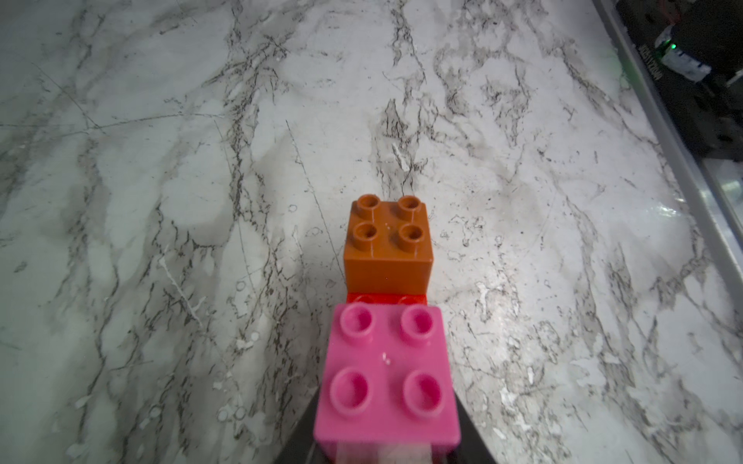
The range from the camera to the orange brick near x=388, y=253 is 87 mm.
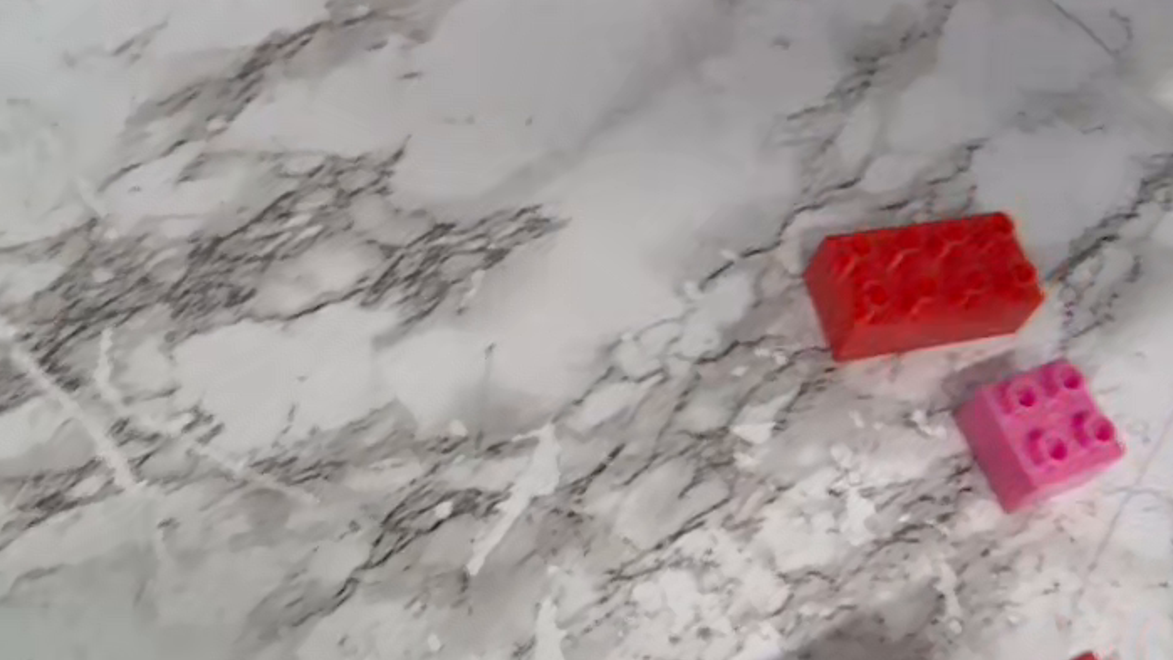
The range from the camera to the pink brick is 304 mm.
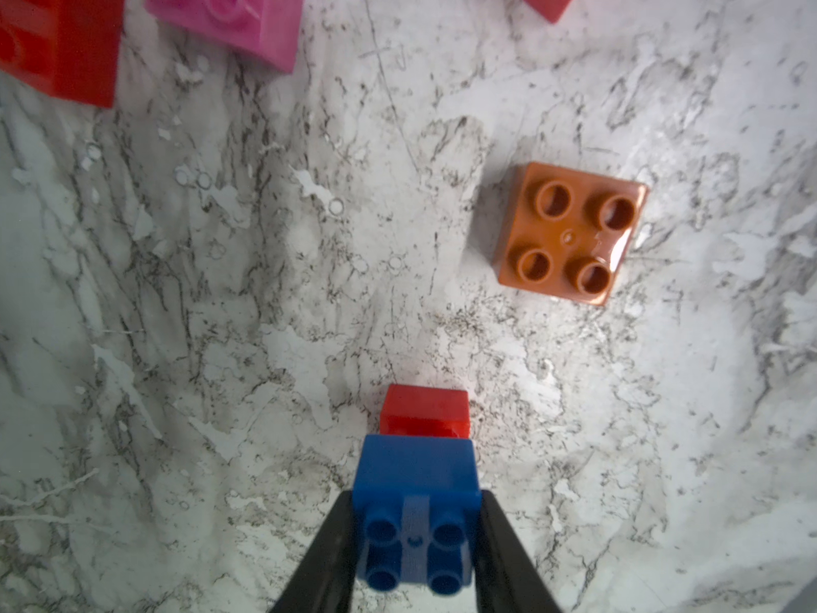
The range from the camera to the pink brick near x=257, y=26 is 82 mm.
